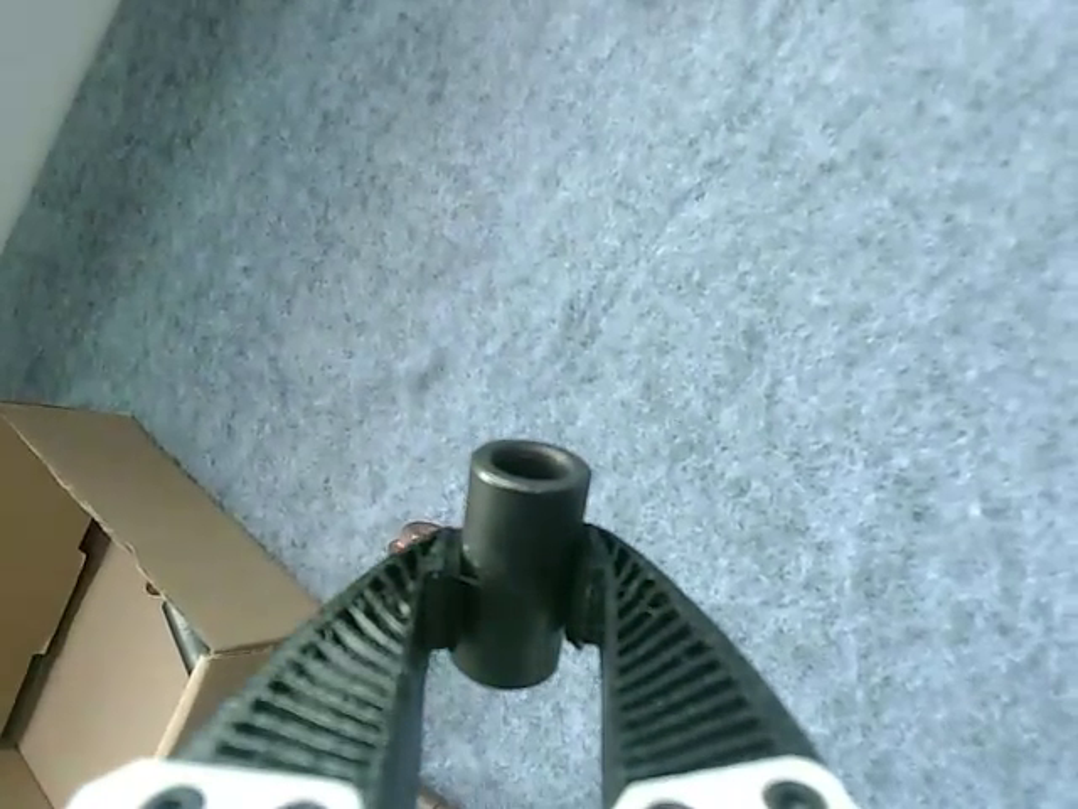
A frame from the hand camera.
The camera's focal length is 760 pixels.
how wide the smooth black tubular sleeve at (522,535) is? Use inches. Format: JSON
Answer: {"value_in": 0.7}
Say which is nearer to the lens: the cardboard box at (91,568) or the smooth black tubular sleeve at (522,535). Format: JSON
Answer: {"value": "smooth black tubular sleeve"}
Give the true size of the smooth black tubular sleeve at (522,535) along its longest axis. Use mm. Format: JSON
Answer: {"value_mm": 39}
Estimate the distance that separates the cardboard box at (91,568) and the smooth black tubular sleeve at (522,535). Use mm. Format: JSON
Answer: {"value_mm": 278}
